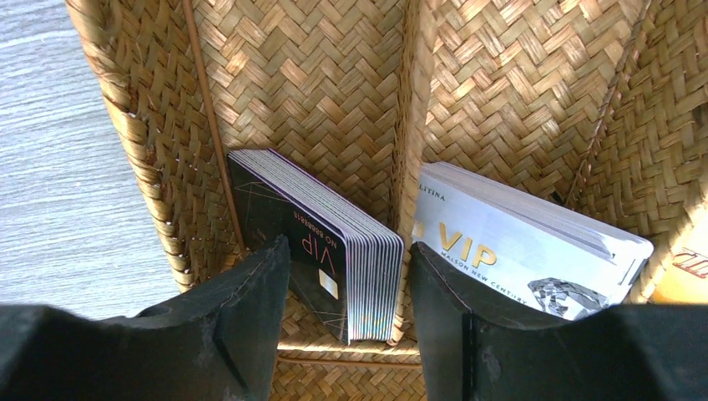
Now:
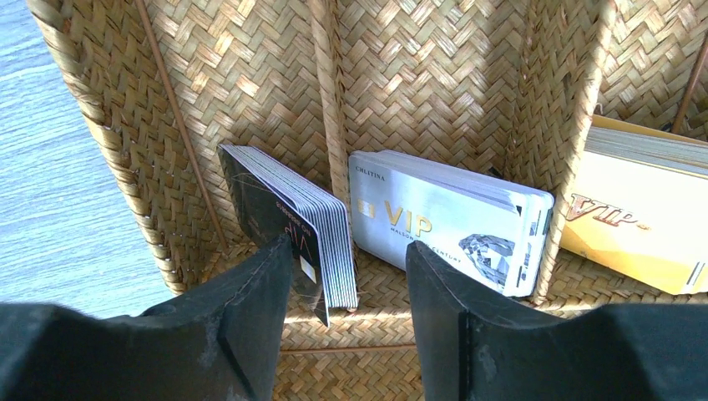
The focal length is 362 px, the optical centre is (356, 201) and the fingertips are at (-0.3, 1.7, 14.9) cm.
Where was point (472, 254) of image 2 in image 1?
[543, 298]
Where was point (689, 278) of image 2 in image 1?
out of view
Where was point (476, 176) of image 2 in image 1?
[561, 209]
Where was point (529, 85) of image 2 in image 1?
[628, 108]
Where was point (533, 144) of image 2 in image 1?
[623, 177]
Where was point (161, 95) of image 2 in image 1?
[191, 74]
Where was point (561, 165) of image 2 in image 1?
[672, 211]
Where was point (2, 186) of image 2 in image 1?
[10, 165]
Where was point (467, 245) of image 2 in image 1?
[539, 287]
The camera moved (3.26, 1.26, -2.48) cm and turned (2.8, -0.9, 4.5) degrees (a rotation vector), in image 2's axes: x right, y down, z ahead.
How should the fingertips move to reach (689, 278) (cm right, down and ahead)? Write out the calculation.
Same point in image 1: out of view, so can't triangulate
Depth by eye ~ 15.6 cm
Right of the camera ~ 14.5 cm
Down from the camera ~ 3.3 cm
From the fingertips = (right, down, depth) - fingertips = (14.5, 3.3, 15.6) - (-0.3, 1.7, 14.9) = (14.8, 1.6, 0.7) cm
Between the fingers? no
